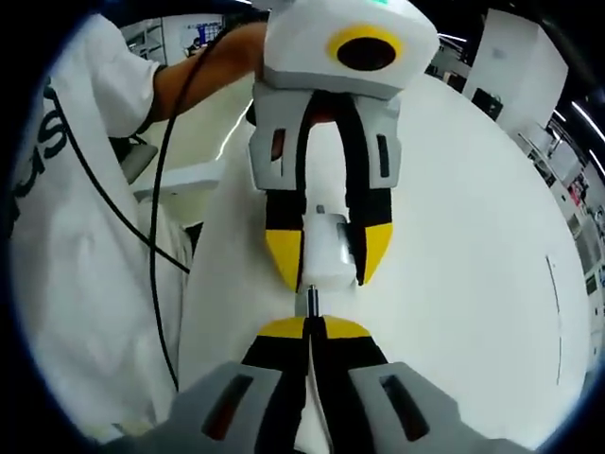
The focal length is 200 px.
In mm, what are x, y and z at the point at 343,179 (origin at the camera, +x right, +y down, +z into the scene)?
(34, -57, 218)

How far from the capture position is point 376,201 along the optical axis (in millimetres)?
121

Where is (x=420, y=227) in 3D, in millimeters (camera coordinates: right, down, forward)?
(112, -3, 189)

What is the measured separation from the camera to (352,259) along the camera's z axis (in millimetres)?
134

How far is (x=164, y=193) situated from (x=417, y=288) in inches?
17.09

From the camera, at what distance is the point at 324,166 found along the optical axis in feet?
0.744

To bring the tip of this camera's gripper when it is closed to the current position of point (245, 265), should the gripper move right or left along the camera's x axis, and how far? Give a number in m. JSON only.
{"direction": "left", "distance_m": 0.066}

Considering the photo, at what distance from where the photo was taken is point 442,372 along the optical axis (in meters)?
0.110

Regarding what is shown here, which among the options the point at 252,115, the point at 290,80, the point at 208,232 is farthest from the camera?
the point at 208,232

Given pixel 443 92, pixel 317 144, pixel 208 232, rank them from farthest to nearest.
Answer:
pixel 443 92, pixel 317 144, pixel 208 232

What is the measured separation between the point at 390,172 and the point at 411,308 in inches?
4.35

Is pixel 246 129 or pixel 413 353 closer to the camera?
pixel 413 353

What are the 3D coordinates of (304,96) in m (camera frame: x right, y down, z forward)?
(-0.005, -0.075, 0.093)

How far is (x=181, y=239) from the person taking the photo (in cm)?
28.0

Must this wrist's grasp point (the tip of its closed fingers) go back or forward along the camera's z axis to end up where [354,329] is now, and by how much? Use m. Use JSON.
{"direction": "back", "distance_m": 0.037}

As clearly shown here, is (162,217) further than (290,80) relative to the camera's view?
Yes

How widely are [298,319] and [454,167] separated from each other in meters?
0.334

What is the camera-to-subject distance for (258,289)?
143 millimetres

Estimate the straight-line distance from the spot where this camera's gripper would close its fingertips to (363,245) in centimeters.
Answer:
5.0

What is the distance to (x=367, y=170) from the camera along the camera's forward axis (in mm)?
117

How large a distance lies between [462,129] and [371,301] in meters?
0.579

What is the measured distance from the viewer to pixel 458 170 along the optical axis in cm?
26.4

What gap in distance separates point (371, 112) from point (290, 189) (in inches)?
2.72

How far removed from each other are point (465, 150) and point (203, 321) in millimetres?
519

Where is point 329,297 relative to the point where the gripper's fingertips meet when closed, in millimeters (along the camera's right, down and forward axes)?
(1, -4, 18)

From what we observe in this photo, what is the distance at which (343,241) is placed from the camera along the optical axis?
0.450 ft
